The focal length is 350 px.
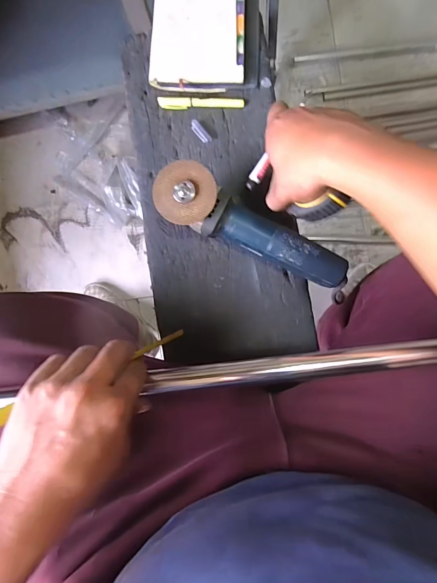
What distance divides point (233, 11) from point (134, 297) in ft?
2.264

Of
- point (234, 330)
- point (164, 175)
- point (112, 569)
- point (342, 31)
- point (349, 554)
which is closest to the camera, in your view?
point (349, 554)

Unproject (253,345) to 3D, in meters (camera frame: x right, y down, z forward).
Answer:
(0.056, 0.086, 0.550)

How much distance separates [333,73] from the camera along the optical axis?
0.944 m

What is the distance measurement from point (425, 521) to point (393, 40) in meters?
1.094

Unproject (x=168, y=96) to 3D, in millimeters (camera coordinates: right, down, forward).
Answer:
(-82, -323, 575)

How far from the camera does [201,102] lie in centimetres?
57.2

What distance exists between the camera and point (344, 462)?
361mm

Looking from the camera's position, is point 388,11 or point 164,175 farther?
point 388,11

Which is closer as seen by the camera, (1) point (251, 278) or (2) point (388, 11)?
(1) point (251, 278)

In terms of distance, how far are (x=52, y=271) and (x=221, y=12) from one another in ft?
2.493

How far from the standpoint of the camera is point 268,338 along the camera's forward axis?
0.548 m

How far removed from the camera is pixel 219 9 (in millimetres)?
555

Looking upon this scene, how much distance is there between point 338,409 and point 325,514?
0.408 ft

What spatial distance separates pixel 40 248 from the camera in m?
1.001

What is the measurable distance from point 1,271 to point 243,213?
840 millimetres

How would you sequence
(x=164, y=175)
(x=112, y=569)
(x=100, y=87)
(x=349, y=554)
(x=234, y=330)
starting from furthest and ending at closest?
1. (x=100, y=87)
2. (x=234, y=330)
3. (x=164, y=175)
4. (x=112, y=569)
5. (x=349, y=554)

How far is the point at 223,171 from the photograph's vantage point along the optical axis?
0.570 metres

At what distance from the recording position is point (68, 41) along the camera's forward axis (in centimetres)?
79.7

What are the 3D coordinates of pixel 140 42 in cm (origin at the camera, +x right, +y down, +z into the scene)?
(-13.2, -42.1, 58.7)

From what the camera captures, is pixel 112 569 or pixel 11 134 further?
pixel 11 134

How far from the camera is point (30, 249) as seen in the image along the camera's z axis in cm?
100.2

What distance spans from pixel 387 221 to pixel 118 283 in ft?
2.755
